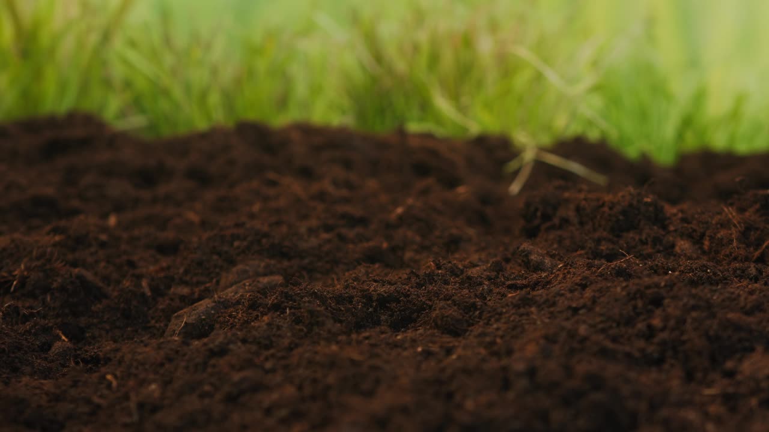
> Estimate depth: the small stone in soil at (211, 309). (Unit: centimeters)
37.8 centimeters.
